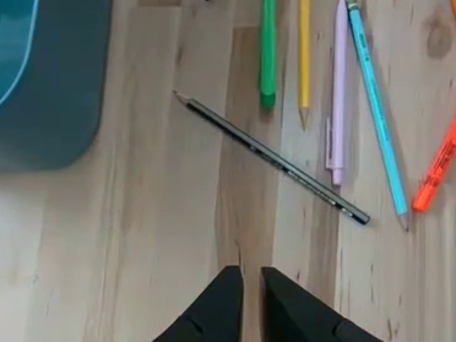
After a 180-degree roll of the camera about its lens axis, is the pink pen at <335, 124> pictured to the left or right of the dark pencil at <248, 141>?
Left.
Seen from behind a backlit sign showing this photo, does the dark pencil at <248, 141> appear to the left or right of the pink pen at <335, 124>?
Right.
